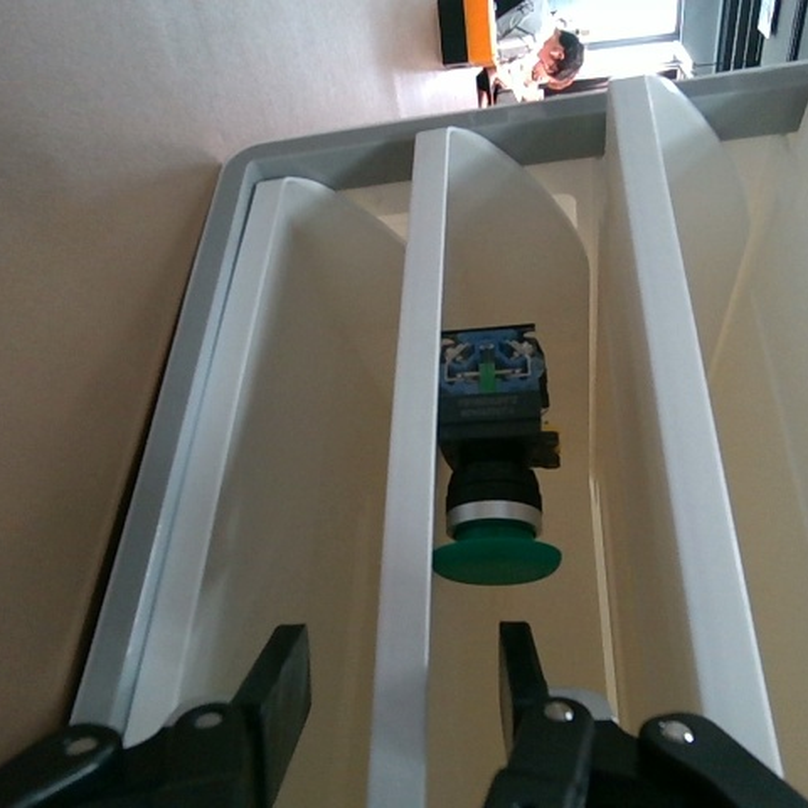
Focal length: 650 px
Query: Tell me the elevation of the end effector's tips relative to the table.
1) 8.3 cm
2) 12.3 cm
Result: 1) 8.3 cm
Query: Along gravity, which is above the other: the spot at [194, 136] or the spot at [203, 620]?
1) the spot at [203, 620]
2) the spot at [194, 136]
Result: 1) the spot at [203, 620]
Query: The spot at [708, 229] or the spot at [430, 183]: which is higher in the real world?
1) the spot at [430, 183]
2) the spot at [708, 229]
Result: 2) the spot at [708, 229]
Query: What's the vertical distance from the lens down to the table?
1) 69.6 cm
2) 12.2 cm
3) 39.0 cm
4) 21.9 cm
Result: 2) 12.2 cm
